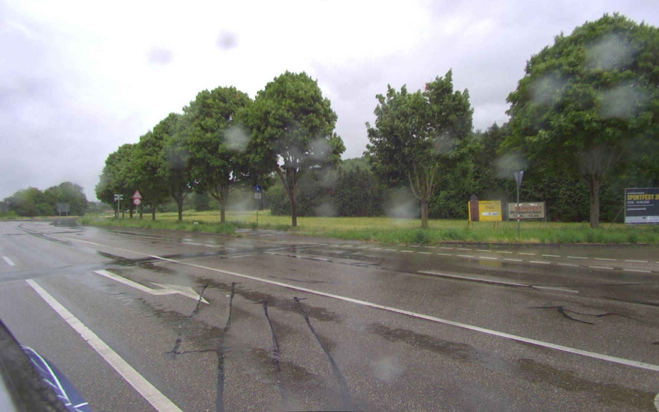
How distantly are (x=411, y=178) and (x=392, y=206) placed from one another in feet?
111

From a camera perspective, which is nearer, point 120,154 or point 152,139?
point 152,139

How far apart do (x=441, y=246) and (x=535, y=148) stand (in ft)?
34.4

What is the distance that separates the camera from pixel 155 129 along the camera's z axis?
3802 centimetres

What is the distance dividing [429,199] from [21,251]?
19.7 metres

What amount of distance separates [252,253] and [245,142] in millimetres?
12478

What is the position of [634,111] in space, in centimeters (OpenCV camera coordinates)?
(1457, -427, 1611)

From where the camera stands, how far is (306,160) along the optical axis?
2324 cm

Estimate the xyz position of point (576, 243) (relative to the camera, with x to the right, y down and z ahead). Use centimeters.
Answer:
(1016, 152, 1380)

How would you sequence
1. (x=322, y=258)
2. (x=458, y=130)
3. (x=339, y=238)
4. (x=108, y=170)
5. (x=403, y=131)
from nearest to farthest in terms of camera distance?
(x=322, y=258), (x=339, y=238), (x=403, y=131), (x=458, y=130), (x=108, y=170)

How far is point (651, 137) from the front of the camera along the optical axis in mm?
16760

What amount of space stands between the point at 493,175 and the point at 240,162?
3210 centimetres

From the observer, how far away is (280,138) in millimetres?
21472

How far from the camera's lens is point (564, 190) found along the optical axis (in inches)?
1435

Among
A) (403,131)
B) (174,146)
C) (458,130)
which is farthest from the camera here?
(174,146)

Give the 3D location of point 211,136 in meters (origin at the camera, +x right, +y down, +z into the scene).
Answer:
(-9.26, -5.49, 28.14)

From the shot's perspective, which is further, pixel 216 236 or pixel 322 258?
pixel 216 236

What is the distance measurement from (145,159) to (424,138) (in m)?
28.7

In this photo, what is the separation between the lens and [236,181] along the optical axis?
3015 centimetres

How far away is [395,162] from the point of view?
21.1m

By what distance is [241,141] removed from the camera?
22677mm

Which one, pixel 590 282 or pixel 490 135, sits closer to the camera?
pixel 590 282

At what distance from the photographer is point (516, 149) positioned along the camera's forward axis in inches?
873
